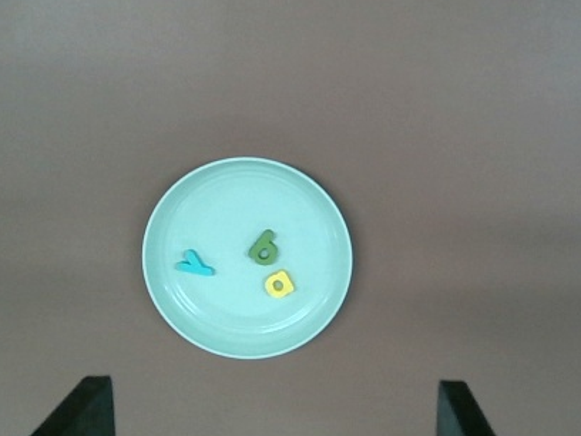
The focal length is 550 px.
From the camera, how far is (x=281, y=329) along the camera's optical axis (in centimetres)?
55.8

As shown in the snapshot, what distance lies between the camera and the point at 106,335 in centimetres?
57.8

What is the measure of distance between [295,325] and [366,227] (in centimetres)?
12.1

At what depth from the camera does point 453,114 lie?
51.1 centimetres

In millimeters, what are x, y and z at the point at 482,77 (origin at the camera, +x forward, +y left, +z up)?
(501, -179, 131)

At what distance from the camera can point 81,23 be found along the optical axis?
509 mm

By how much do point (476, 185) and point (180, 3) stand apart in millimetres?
327

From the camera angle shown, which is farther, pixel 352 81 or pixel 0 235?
pixel 0 235

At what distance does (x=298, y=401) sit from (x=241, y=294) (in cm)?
13.2

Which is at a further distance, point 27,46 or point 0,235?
point 0,235

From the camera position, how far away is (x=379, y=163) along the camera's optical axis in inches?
20.64

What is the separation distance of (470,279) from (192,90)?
328 millimetres

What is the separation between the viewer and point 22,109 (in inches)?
20.85

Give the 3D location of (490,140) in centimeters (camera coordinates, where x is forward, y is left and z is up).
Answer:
(51.4, -19.1, 7.4)

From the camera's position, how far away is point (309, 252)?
542 mm

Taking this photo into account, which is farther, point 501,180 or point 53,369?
point 53,369

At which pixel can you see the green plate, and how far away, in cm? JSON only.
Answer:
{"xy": [164, 275], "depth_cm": 54.8}

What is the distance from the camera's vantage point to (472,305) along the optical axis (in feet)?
1.809
